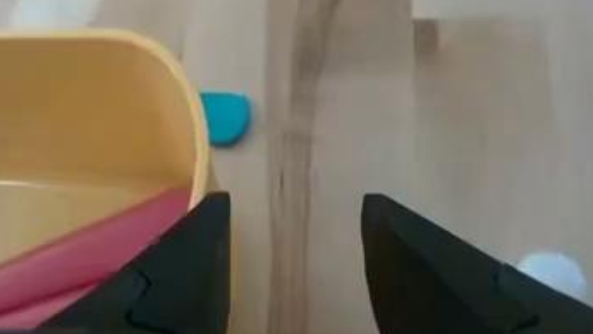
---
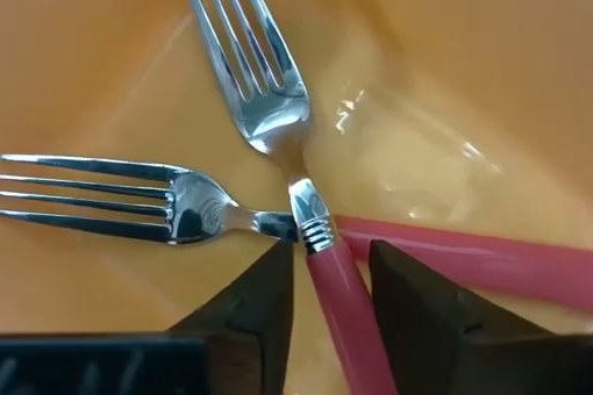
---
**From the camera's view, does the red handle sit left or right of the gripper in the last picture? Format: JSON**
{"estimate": "right"}

